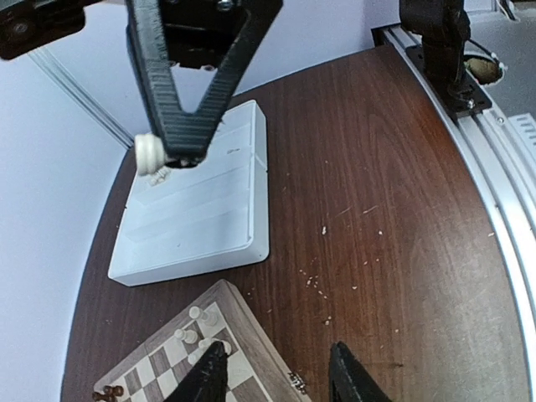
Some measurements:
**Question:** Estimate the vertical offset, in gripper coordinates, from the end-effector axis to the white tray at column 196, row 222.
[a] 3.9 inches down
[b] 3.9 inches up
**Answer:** [a]

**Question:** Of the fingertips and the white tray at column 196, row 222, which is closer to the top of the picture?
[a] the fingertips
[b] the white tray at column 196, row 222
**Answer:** [b]

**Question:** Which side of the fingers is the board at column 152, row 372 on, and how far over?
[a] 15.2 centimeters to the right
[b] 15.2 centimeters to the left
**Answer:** [b]

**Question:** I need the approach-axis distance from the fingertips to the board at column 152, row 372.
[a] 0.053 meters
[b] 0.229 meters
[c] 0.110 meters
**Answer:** [c]

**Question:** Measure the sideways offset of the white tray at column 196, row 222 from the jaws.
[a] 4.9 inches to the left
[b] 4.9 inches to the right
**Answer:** [a]

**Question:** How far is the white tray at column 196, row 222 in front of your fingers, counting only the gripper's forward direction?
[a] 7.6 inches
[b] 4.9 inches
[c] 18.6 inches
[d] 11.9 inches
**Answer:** [d]

